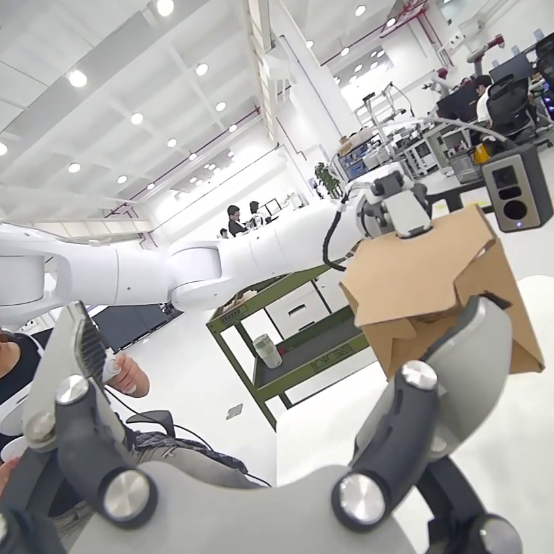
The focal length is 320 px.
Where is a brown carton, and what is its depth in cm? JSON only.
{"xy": [438, 290], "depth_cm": 14.0}
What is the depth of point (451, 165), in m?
4.017
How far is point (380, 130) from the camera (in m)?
5.677
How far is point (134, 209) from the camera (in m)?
6.439
